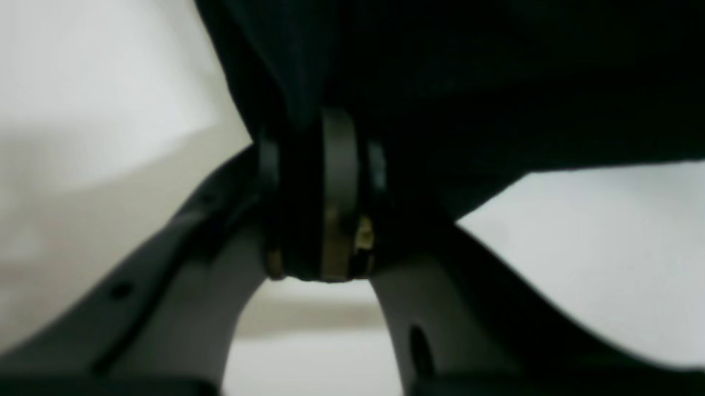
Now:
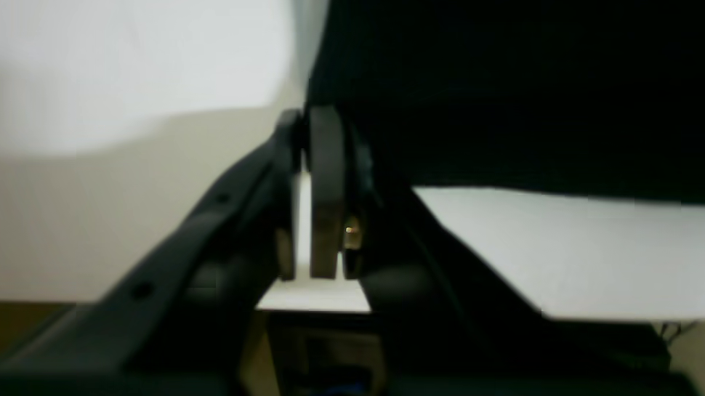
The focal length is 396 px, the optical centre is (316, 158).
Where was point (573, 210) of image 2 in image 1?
hidden
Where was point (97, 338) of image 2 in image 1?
on the gripper
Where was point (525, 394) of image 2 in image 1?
on the gripper
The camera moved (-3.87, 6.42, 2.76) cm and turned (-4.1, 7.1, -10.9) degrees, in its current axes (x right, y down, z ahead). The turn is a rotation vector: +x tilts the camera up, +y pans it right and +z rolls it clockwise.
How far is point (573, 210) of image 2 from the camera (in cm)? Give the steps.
Match in image 1: hidden, so can't triangulate
Depth by eye ≈ 14.6 cm
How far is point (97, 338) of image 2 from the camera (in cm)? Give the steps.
Match in image 1: it moves with the camera, so can't triangulate
Depth by eye ≈ 5.4 cm
